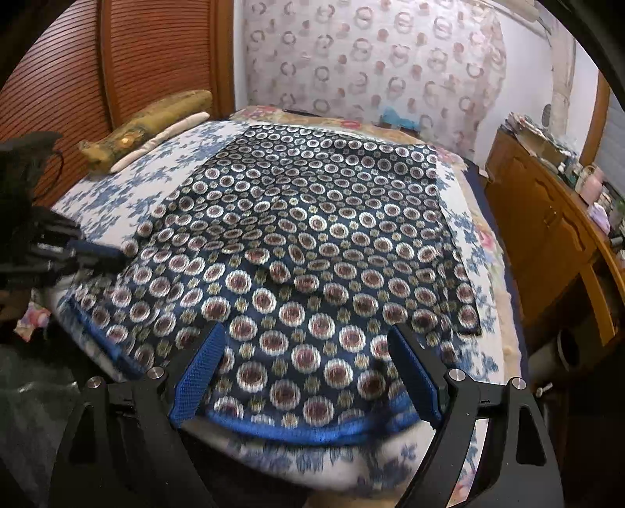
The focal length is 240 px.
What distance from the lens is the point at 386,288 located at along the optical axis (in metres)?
0.158

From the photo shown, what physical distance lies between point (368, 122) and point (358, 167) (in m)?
1.957

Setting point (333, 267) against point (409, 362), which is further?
point (333, 267)

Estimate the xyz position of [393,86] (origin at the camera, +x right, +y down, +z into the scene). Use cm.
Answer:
(71.8, -142.4, 150.7)

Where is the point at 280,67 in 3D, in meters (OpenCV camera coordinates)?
(-0.236, -1.729, 1.658)

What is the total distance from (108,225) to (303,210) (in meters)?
0.246

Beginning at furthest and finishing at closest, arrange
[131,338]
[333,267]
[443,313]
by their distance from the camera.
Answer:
[333,267] > [443,313] > [131,338]

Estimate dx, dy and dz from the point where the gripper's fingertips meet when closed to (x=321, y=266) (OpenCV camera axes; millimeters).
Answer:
(9, -31, 41)

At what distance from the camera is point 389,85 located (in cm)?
152.0

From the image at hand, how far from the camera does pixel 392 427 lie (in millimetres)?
100

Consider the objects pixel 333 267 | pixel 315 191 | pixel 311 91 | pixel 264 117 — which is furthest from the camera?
pixel 311 91

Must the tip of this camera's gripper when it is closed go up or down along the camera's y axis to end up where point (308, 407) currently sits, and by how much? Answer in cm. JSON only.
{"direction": "down", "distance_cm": 4.0}

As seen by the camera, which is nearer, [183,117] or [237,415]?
[237,415]

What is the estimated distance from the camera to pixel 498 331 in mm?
149

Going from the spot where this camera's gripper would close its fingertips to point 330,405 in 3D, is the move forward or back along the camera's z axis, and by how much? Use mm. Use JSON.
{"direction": "back", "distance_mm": 20}

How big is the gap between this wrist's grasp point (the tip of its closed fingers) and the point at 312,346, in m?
0.013

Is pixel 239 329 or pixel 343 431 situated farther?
pixel 239 329

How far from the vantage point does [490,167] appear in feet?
4.967

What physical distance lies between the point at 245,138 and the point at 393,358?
337 mm

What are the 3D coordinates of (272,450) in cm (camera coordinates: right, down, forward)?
(-1.9, 10.5, 10.1)

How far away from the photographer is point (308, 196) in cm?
23.1

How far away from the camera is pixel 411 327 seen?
135 millimetres

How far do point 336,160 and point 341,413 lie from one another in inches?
10.59

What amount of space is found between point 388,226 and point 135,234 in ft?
0.760

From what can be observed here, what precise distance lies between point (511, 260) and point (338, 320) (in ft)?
5.153

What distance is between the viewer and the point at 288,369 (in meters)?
0.120

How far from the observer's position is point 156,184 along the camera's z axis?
28.1 cm
